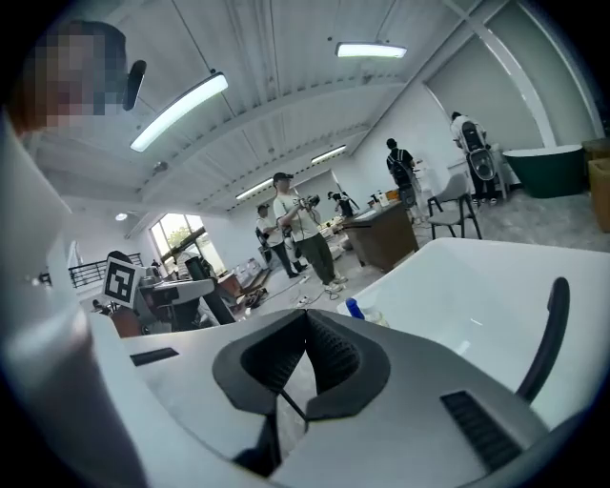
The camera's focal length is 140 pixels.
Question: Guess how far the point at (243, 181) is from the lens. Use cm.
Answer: Its depth is about 362.2 centimeters.

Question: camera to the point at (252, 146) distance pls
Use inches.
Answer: Somewhere near 100.5 inches.

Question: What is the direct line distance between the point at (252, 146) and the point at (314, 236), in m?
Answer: Straight line: 2.360 meters.

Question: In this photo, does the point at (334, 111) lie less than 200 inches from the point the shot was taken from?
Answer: yes

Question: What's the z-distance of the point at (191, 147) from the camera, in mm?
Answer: About 1602 millimeters.

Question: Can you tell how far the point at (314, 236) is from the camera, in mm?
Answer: 1780 millimeters.

